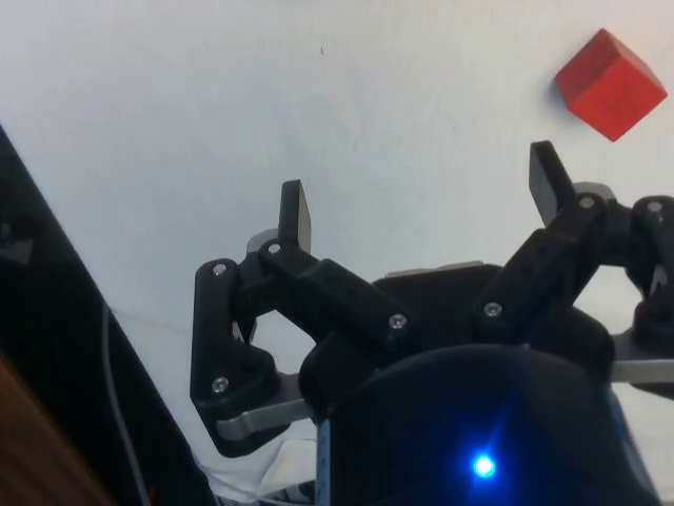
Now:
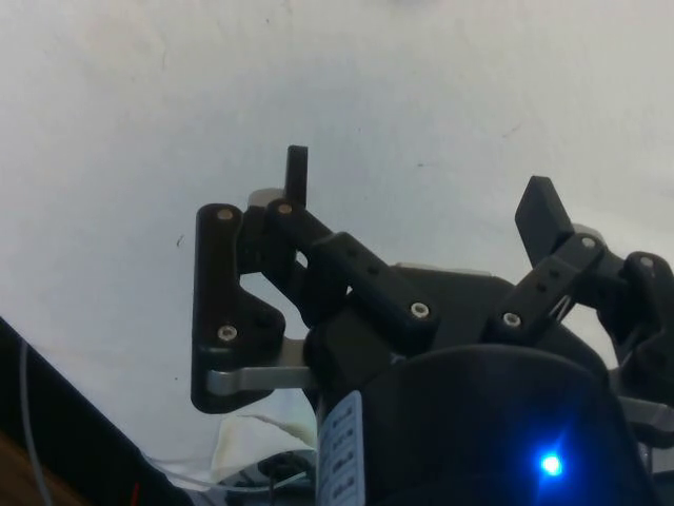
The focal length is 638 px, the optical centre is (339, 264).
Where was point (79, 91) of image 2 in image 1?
[275, 155]
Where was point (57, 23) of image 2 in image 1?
[279, 101]
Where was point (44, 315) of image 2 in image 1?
[160, 329]
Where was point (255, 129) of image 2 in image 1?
[410, 205]
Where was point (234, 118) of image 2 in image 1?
[396, 194]
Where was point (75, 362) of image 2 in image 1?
[170, 372]
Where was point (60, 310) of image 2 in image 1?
[177, 326]
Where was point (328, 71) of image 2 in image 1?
[488, 170]
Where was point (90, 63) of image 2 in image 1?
[293, 135]
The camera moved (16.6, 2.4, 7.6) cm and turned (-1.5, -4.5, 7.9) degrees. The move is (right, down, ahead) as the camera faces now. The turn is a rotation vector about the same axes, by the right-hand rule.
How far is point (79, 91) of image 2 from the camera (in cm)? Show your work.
In image 1: (275, 155)
Lens distortion: small
Corrected for the turn = (275, 155) rotated by (1.5, 4.5, -7.9) degrees = (310, 145)
Disparity in x = 310 − 79 = 231 px
Pixels from centre = 310 − 339 = -29 px
Depth = (focal length × move right − pixels from centre × move ahead) ÷ disparity = (638 × 16.6 − (-29) × 7.6) ÷ 231 = (10590.8 − (-220.4)) ÷ 231 = 10811.2 ÷ 231 = 46.8 cm
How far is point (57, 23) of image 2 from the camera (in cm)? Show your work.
In image 1: (279, 101)
Lens distortion: small
Corrected for the turn = (279, 101) rotated by (1.5, 4.5, -7.9) degrees = (306, 90)
Disparity in x = 306 − 57 = 249 px
Pixels from centre = 306 − 339 = -33 px
Depth = (focal length × move right − pixels from centre × move ahead) ÷ disparity = (638 × 16.6 − (-33) × 7.6) ÷ 249 = (10590.8 − (-250.8)) ÷ 249 = 10841.6 ÷ 249 = 43.5 cm
